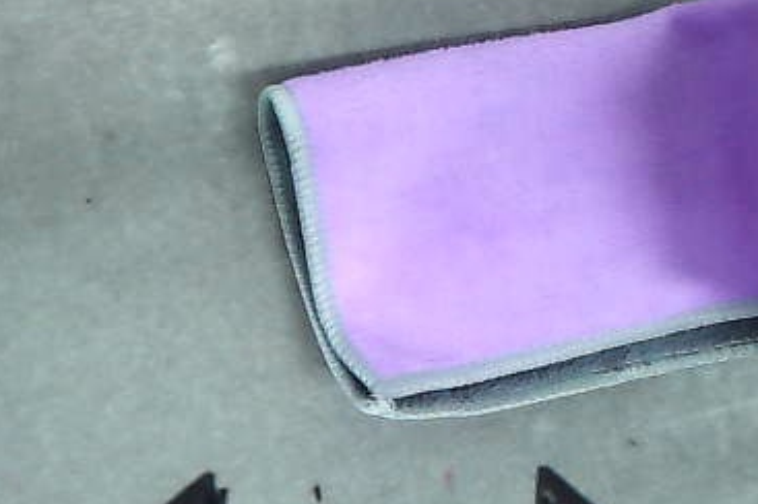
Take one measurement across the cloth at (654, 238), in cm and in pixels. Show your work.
Real span ≈ 12.0 cm
Edge pixels: (611, 23), (679, 363)
Span in the image = sqrt((679 - 611)^2 + (363 - 23)^2) = 347 px
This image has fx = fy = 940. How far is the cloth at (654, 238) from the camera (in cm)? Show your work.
Distance = focal length * real span / span in the image = 940 * 12.0 / 347 = 32.5 cm
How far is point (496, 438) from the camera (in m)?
0.31
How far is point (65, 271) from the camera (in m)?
0.27
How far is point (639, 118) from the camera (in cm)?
32.2
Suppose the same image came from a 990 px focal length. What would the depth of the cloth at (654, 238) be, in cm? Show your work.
Distance = focal length * real span / span in the image = 990 * 12.0 / 347 = 34.2 cm
